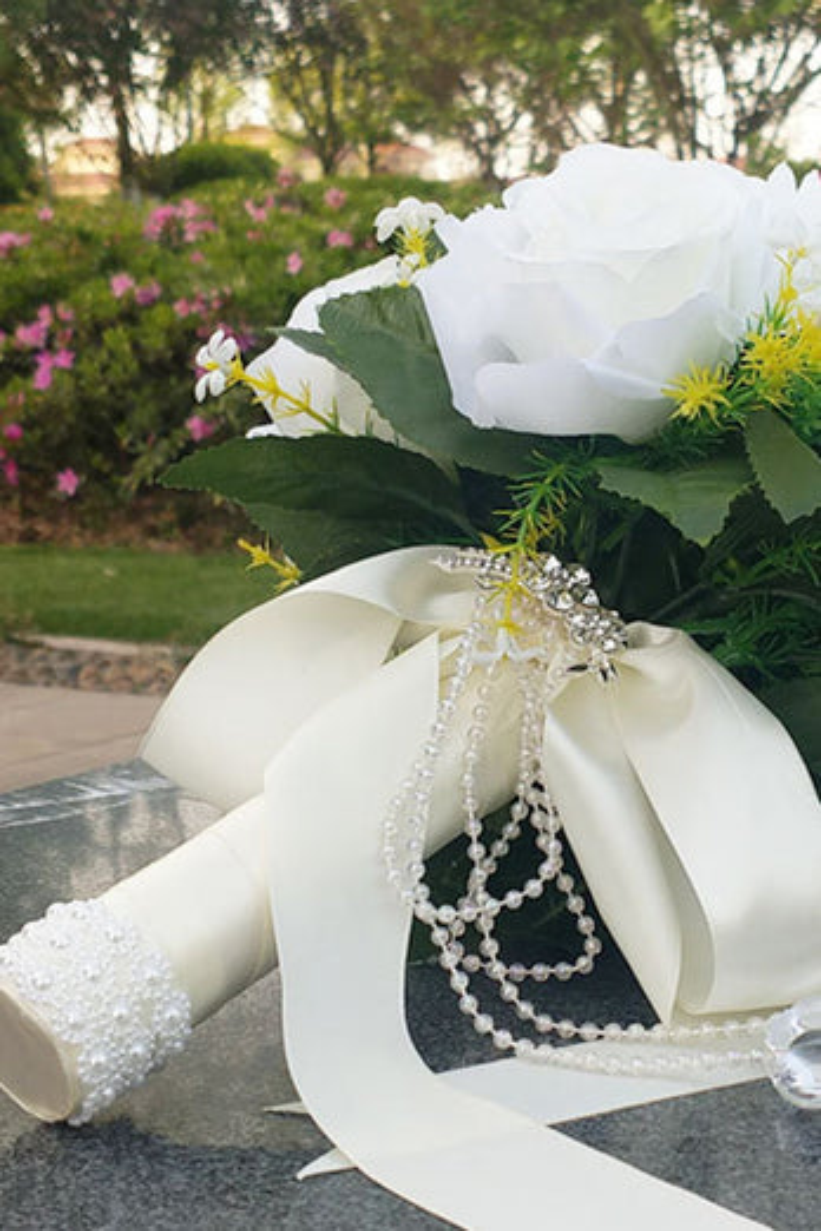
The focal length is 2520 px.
Of the white rose at (598, 288) and the crystal embellishment at (541, 611), the bigger one in real life is the white rose.
In reality, the crystal embellishment at (541, 611) is 2.7 centimetres wide.
The estimated distance from the white rose at (598, 288) to the crystal embellishment at (541, 611) is 8.0 centimetres.
